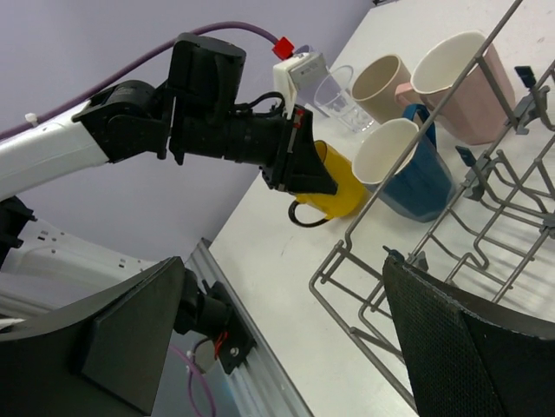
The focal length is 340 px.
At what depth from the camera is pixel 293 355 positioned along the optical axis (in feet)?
1.539

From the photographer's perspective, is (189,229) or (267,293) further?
(189,229)

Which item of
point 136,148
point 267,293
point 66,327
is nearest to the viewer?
point 66,327

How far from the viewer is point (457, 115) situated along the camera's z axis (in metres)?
0.369

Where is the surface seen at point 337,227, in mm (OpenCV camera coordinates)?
(82, 20, 527)

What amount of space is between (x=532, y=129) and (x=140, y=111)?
415 mm

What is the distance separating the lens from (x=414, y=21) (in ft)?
2.131

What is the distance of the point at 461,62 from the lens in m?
0.380

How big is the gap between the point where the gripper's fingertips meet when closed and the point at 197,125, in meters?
0.249

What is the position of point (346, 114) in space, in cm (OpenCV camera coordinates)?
(11.2, -17.9, 61.3)

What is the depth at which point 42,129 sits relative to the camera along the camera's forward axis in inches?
13.24

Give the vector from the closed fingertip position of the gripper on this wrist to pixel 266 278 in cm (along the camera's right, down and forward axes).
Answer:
(-3.0, 9.5, 45.0)

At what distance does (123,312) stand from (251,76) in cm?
76.6

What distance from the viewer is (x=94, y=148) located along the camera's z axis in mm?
338

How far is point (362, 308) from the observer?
0.998 feet

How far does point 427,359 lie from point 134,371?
3.48 inches

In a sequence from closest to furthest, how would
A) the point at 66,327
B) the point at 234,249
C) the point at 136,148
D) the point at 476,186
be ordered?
1. the point at 66,327
2. the point at 476,186
3. the point at 136,148
4. the point at 234,249

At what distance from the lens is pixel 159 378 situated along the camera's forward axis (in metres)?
0.122

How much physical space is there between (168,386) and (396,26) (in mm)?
846

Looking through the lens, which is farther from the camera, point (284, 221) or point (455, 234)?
point (284, 221)

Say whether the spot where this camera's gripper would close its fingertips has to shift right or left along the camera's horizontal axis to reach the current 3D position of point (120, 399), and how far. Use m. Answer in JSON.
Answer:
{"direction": "left", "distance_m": 0.045}

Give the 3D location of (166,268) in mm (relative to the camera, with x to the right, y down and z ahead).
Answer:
(-46, 21, 133)

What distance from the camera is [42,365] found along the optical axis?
6.8 centimetres

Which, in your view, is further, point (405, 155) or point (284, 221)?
point (284, 221)

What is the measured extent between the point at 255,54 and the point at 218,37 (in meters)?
0.092

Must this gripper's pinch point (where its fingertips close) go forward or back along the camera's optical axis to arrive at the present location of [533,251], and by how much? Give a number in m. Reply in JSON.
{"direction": "forward", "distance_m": 0.133}

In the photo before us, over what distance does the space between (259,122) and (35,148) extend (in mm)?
227
